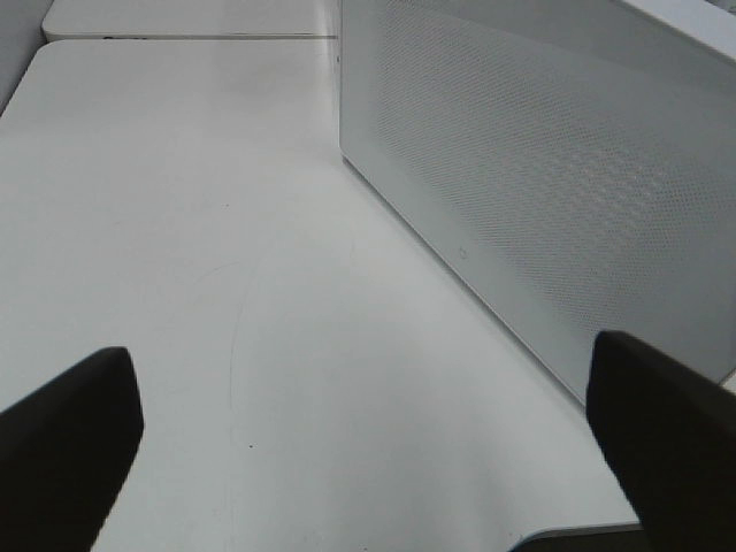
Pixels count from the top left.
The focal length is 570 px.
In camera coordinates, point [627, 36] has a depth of 25.0 cm.
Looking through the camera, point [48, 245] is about 46.7 cm away.
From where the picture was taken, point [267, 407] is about 38.1 cm away.
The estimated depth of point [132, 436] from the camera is 11.8 cm.
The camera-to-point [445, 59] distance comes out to 36.1 cm.
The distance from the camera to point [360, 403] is 38.5 cm.
